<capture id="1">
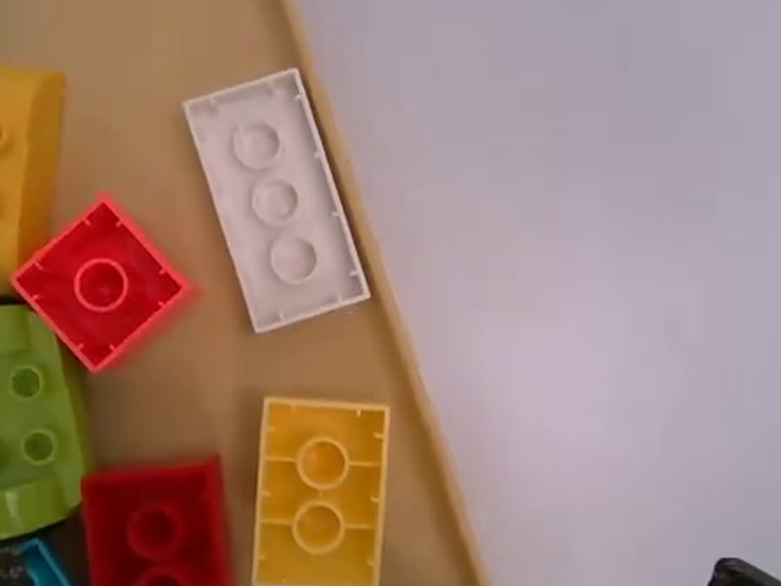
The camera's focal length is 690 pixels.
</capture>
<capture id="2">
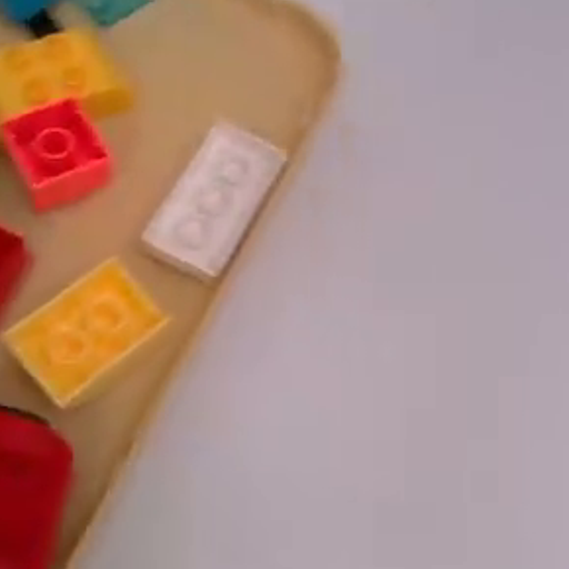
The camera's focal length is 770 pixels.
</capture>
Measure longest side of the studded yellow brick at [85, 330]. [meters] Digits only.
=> 0.048
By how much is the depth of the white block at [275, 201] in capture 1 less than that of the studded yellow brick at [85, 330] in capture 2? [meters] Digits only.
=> 0.078
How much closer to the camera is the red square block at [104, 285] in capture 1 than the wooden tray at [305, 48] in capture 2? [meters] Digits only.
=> 0.173
